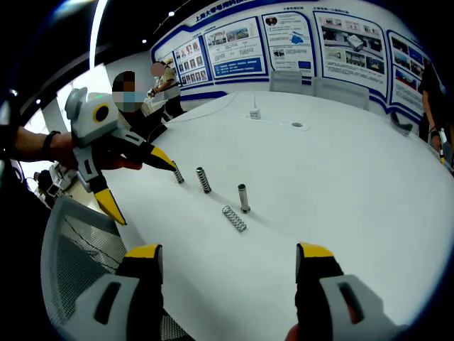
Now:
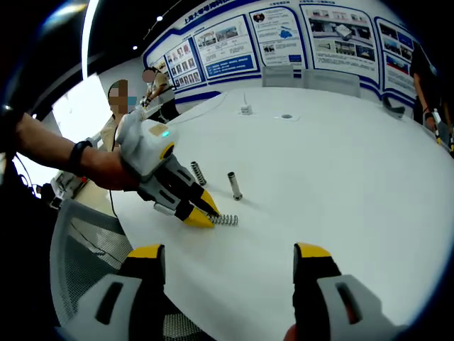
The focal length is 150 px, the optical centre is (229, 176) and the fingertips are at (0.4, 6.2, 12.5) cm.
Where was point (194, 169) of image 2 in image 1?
[199, 175]
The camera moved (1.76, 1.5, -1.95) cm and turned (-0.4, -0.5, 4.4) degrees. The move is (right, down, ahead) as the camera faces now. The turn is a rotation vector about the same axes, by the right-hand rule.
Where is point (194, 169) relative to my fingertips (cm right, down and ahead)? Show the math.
Match in image 1: (199, 175)
Lens distortion: small
Corrected for the turn = (199, 175) rotated by (0.4, 0.5, -4.4) degrees = (200, 176)
Shift in y = 176 - 169 = 7 px, too small to triangulate
Depth ≈ 29.6 cm
Right of the camera ≈ -7.2 cm
Down from the camera ≈ -1.4 cm
Offset = (right, down, depth) - fingertips = (-7.2, -1.4, 29.6) - (0.4, 6.2, 12.5) = (-7.6, -7.6, 17.1) cm
Between the fingers? no
